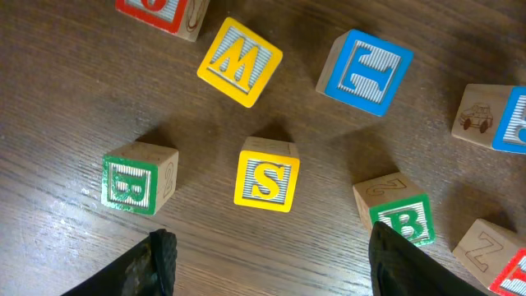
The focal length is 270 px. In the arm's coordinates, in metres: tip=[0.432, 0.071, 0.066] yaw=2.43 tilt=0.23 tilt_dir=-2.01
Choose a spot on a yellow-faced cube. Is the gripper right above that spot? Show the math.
Yellow-faced cube: at (269, 156)
Spot straight below the gripper: (267, 194)
Gap right in the image ≈ 0.001 m
Gap up in the image ≈ 0.021 m
Image right, in the arm's axes = (cos(yaw), sin(yaw)) = (cos(2.43), sin(2.43)) = (-0.757, 0.653)
Image up, in the arm's axes = (-sin(yaw), cos(yaw)) = (-0.653, -0.757)
Move = gap right × image right + gap up × image up = 0.001 × (-0.757, 0.653) + 0.021 × (-0.653, -0.757) = (-0.014, -0.015) m
Goal = tip + move = (0.432, 0.071) + (-0.014, -0.015) = (0.418, 0.056) m
Distance to move = √((-0.014)² + (-0.015)²) = 0.021 m
Lined up (within 0.02 m)? 0.021 ≥ 0.02, so no
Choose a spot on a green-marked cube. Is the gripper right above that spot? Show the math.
Green-marked cube: at (391, 200)
Spot straight below the gripper: (267, 194)
Gap right in the image ≈ 0.064 m
Gap up in the image ≈ -0.003 m
Image right, in the arm's axes = (cos(yaw), sin(yaw)) = (cos(2.43), sin(2.43)) = (-0.757, 0.653)
Image up, in the arm's axes = (-sin(yaw), cos(yaw)) = (-0.653, -0.757)
Move = gap right × image right + gap up × image up = 0.064 × (-0.757, 0.653) + (-0.003) × (-0.653, -0.757) = (-0.046, 0.044) m
Goal = tip + move = (0.432, 0.071) + (-0.046, 0.044) = (0.386, 0.115) m
Distance to move = √((-0.046)² + 0.044²) = 0.064 m
Lined up (within 0.02 m)? 0.064 ≥ 0.02, so no
